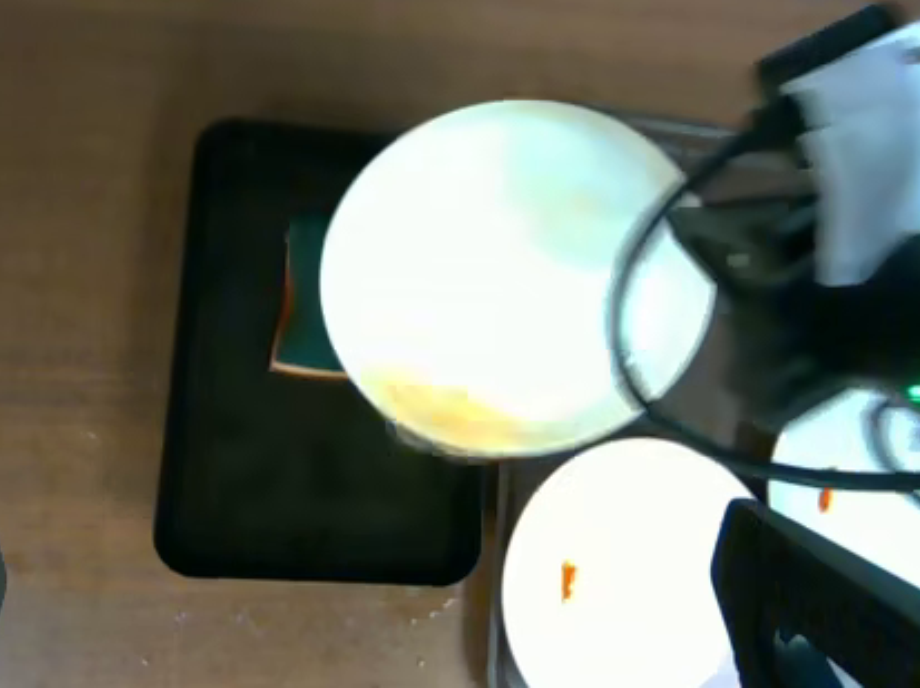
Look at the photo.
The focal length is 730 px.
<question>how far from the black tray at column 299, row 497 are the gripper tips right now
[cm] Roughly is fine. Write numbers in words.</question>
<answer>Thirty-seven centimetres.</answer>
